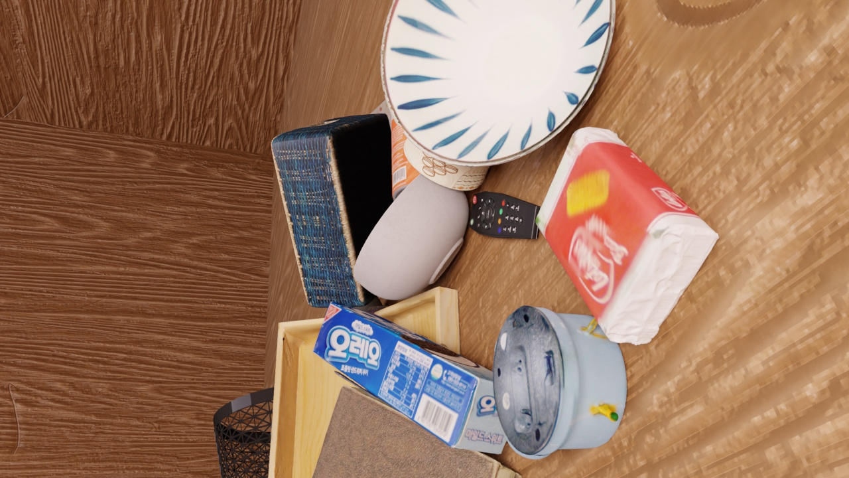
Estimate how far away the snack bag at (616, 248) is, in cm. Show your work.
Opposite edges: (554, 177), (678, 302)
Physical size parallel to the image plane ≈ 10.1 cm
Apparent size = √((678 - 554)² + (302 - 177)²) = 176 px
Focal length ≈ 610 px
Distance from the camera = focal length × physical size / apparent size = 610 × 10.1 / 176 = 35.0 cm
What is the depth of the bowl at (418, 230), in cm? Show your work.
Opposite edges: (449, 188), (377, 296)
Physical size parallel to the image plane ≈ 12.5 cm
Apparent size = √((449 - 377)² + (296 - 188)²) = 130 px
Distance from the camera = focal length × physical size / apparent size = 610 × 12.5 / 130 = 58.7 cm
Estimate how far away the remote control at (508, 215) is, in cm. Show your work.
Opposite edges: (469, 213), (535, 220)
Physical size parallel to the image plane ≈ 5.7 cm
Apparent size = √((535 - 469)² + (220 - 213)²) = 66 px
Distance from the camera = focal length × physical size / apparent size = 610 × 5.7 / 66 = 52.7 cm
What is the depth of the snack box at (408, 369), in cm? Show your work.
Opposite edges: (315, 340), (505, 439)
Physical size parallel to the image plane ≈ 18.7 cm
Apparent size = √((505 - 315)² + (439 - 340)²) = 214 px
Distance from the camera = focal length × physical size / apparent size = 610 × 18.7 / 214 = 53.3 cm
